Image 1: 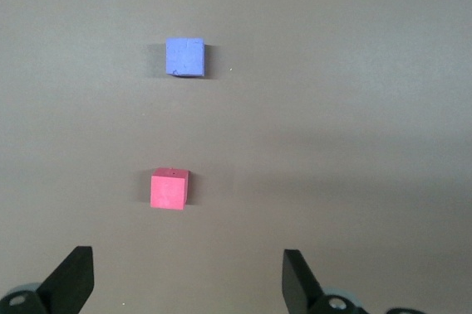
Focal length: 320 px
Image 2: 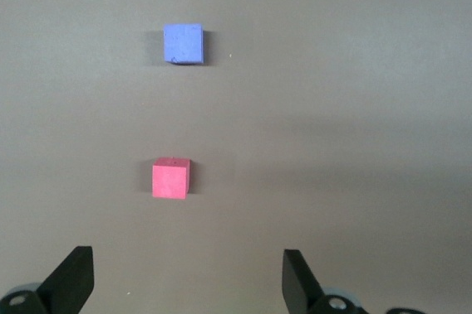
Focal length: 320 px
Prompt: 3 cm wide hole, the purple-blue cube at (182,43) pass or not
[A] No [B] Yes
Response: [A]

